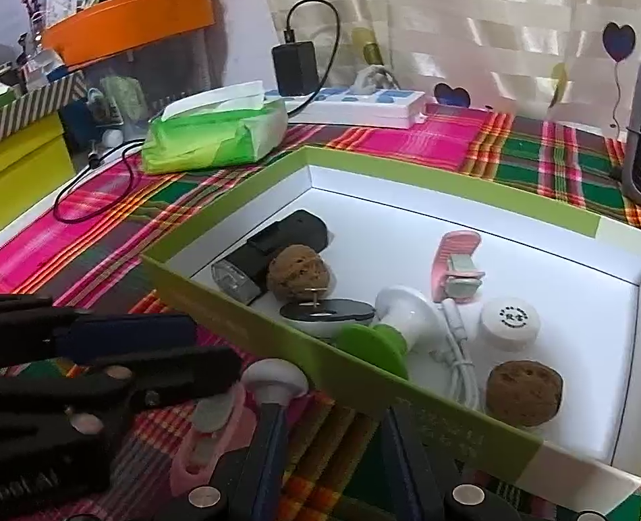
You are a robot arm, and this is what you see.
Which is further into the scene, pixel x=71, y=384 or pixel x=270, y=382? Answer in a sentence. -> That would be pixel x=270, y=382.
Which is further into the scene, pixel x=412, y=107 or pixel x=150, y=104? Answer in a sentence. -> That would be pixel x=150, y=104.
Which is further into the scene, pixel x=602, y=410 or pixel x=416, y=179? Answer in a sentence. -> That would be pixel x=416, y=179.
